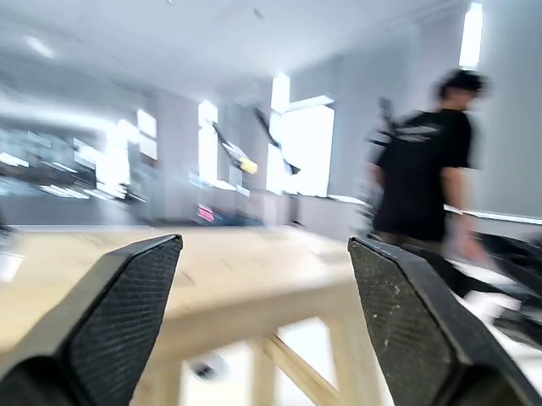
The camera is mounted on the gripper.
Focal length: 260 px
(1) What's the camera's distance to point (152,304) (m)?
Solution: 0.078 metres.
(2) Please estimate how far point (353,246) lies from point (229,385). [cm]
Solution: 36.6 centimetres.
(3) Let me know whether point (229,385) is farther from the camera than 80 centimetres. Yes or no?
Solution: No.
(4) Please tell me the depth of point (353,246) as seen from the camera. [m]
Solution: 0.095 metres.
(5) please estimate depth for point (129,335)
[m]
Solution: 0.065 metres.
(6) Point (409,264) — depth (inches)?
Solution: 2.7 inches.
